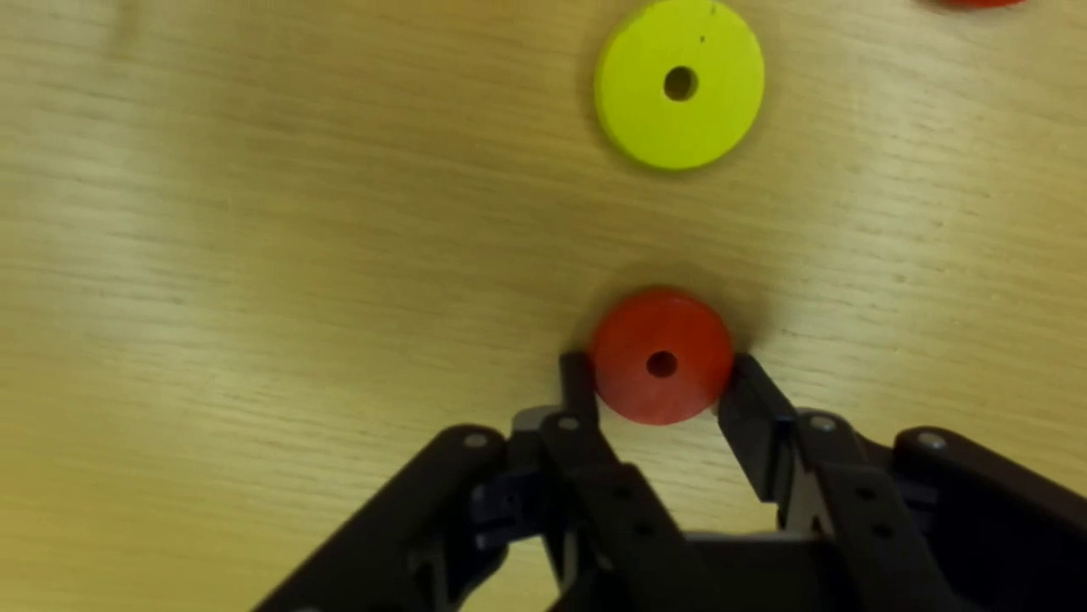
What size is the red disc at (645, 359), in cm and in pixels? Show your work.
Actual size: about 3.5 cm
Opposite edges: (595, 369), (731, 342)
Apparent size = sqrt((731 - 595)^2 + (369 - 342)^2) = 139 px
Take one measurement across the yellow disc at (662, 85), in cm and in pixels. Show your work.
Actual size: about 3.6 cm
Opposite edges: (595, 85), (763, 85)
Apparent size = 763 - 595 = 168 px
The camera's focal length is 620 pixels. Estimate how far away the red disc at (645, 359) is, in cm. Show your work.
Distance from the camera = focal length * actual size / apparent size = 620 * 3.5 / 139 = 15.6 cm
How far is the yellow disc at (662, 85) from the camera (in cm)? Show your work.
Distance from the camera = focal length * actual size / apparent size = 620 * 3.6 / 168 = 13.3 cm
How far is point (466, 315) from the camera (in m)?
0.167
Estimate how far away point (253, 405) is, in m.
0.178
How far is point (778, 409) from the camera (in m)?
0.135
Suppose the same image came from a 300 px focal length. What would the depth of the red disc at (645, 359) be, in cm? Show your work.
Distance from the camera = focal length * actual size / apparent size = 300 * 3.5 / 139 = 7.6 cm
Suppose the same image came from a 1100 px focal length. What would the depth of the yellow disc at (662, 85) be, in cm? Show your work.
Distance from the camera = focal length * actual size / apparent size = 1100 * 3.6 / 168 = 23.6 cm
